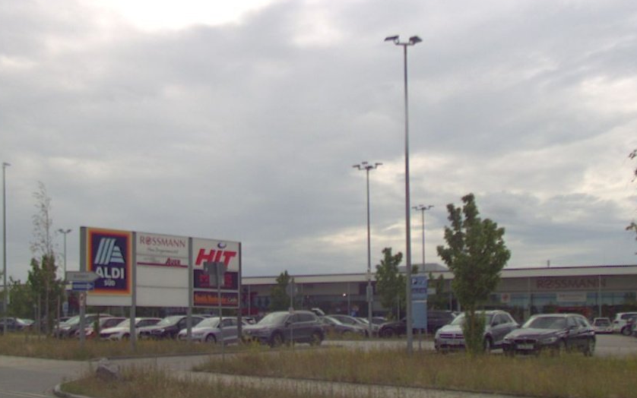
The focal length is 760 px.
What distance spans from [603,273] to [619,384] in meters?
65.5

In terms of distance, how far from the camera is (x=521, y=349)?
24445 millimetres

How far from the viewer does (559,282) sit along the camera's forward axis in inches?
3210

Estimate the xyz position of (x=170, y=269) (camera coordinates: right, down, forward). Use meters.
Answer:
(-5.83, 2.65, 29.35)

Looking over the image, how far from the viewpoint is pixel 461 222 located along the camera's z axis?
2403 cm

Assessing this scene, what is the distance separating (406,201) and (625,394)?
43.0 ft

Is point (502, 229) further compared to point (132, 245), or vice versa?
point (132, 245)

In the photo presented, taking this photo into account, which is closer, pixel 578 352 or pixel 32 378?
pixel 32 378

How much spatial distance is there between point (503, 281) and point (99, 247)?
13879mm

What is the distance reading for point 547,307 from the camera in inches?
3201

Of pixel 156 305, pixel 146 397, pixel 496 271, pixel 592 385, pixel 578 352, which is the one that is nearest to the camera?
pixel 146 397

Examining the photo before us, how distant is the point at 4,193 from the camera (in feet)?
145

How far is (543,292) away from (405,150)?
6000cm

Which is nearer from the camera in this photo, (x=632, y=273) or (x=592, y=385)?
(x=592, y=385)

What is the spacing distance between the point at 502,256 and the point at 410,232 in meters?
3.71

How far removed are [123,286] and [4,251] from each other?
775 inches

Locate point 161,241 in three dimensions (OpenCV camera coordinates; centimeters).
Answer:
(-615, 157, 2917)

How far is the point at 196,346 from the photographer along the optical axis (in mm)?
28090

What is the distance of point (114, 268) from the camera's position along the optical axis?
2728cm

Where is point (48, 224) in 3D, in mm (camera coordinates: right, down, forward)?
(-10964, 943, 29780)

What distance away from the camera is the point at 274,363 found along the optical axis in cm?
1920

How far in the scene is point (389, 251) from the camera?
51.4 m

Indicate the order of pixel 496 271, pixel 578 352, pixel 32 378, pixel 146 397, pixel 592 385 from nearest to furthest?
1. pixel 146 397
2. pixel 592 385
3. pixel 32 378
4. pixel 578 352
5. pixel 496 271
